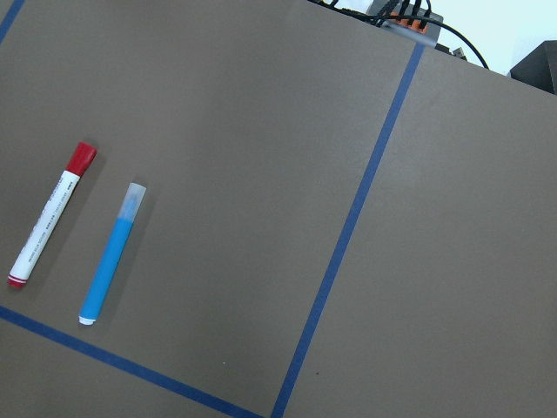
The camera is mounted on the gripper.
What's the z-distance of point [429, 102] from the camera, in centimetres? Roughly 41.1 centimetres
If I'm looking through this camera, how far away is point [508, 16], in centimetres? Roughly 54.5 centimetres
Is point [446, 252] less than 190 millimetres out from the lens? No
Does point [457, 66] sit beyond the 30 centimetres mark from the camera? Yes
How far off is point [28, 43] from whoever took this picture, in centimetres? Roughly 40.6 centimetres
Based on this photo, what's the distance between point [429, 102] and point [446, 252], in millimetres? Roughly 154 millimetres
